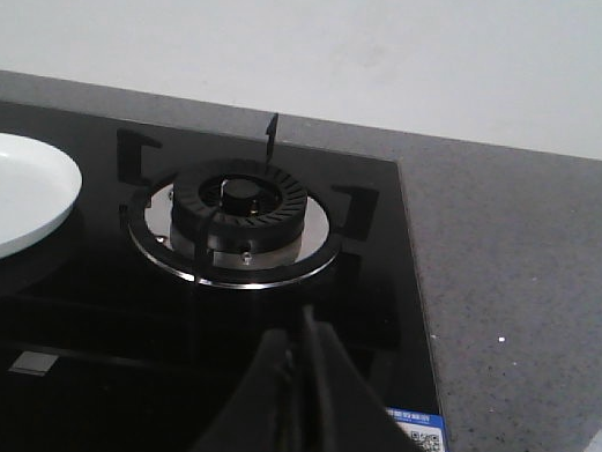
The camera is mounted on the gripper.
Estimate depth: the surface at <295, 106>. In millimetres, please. 720 mm
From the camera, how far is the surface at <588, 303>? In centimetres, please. 47.4 cm
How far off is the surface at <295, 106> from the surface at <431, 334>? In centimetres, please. 39.7 cm
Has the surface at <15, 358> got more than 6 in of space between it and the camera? Yep
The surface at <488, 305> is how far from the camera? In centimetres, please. 45.0 cm
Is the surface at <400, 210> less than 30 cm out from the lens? Nope
